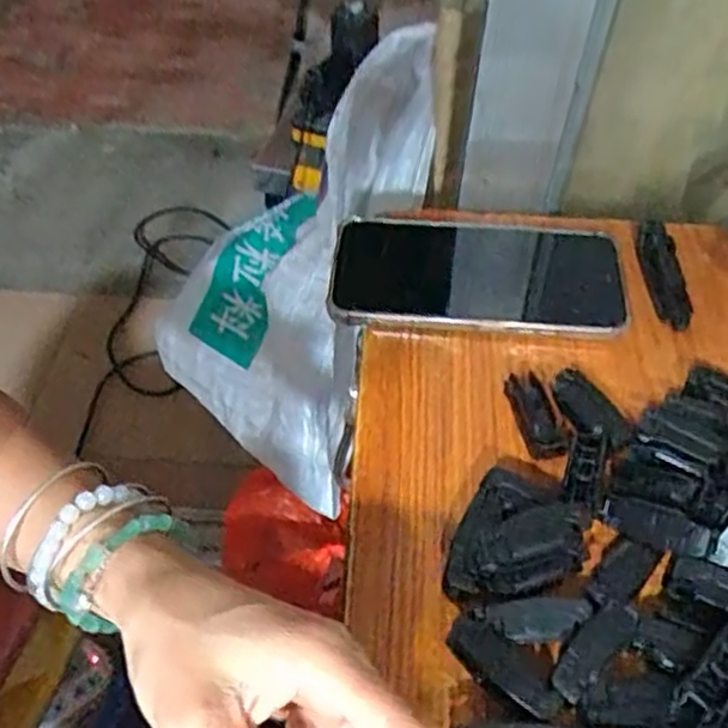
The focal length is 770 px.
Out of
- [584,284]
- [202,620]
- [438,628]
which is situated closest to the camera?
[202,620]

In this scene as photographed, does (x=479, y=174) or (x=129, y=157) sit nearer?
(x=479, y=174)

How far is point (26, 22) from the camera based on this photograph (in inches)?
69.22

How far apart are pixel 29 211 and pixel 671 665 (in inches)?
54.35

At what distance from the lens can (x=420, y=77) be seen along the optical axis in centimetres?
68.8

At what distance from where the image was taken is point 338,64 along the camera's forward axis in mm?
1168

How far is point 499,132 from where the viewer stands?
0.46 meters

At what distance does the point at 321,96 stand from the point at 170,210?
0.39m

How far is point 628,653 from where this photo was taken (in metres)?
0.31

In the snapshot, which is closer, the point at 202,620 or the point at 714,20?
the point at 202,620

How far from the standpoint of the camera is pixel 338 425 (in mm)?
690

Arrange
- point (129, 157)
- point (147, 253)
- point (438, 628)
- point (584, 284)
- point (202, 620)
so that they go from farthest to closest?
point (129, 157) → point (147, 253) → point (584, 284) → point (438, 628) → point (202, 620)

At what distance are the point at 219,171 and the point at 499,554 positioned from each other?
4.150 ft

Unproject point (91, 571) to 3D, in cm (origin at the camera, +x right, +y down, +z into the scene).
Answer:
(-10.1, 7.7, 28.6)

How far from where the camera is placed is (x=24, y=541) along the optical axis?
1.074 feet

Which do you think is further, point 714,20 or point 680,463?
point 714,20

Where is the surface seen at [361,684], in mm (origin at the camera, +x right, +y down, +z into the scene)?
(-1, 95, 229)

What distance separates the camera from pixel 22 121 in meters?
1.58

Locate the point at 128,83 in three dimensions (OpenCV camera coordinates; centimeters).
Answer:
(-50.9, -60.7, 166.6)

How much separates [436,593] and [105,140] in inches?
57.08

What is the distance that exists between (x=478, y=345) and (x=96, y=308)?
3.091ft

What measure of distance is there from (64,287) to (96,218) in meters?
0.19

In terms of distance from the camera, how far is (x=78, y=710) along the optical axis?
2.705 ft
